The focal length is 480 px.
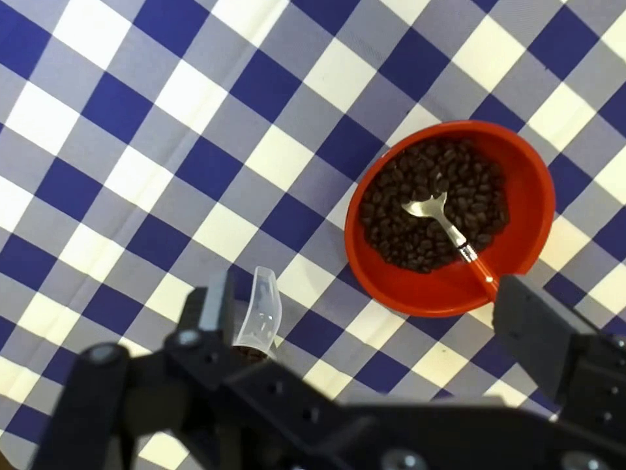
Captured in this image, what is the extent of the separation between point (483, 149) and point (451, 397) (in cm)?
26.9

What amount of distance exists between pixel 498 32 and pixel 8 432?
1.911ft

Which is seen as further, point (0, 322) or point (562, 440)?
point (0, 322)

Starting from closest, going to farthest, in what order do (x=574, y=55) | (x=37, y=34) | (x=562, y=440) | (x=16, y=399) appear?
(x=562, y=440) → (x=37, y=34) → (x=574, y=55) → (x=16, y=399)

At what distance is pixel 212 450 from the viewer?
0.348ft

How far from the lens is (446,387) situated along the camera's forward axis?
0.511 meters

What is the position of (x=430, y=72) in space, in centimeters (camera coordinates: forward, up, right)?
(38.8, 12.8, 9.2)

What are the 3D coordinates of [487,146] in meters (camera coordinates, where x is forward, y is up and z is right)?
(0.384, 0.068, 0.134)

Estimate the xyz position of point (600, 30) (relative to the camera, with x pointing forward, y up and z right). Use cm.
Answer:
(39.4, 15.9, 22.3)

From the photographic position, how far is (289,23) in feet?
1.181

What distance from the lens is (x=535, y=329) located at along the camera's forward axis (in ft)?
0.470

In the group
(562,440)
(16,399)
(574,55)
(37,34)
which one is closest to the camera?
(562,440)

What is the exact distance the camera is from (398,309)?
0.401 metres

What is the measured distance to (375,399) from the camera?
508mm

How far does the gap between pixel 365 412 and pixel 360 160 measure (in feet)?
1.087

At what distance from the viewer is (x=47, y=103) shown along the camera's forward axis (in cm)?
35.6

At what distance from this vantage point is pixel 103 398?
90 millimetres

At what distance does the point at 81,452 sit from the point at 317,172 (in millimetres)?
343

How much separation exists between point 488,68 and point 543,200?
0.367 ft

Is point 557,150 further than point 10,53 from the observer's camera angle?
Yes

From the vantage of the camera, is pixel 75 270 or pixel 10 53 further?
pixel 75 270

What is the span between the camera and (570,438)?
0.081 meters

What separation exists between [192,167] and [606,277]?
1.315 feet
